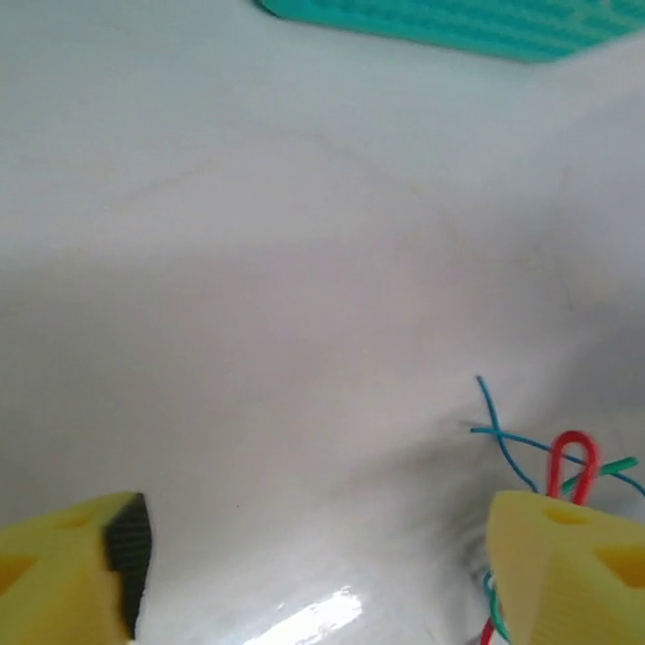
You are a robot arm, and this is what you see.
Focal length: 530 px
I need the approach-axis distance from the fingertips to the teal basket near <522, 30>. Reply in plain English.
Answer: Estimated 18.6 cm.
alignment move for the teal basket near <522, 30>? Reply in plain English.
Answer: Slide 8.7 cm to the right and 8.7 cm up.
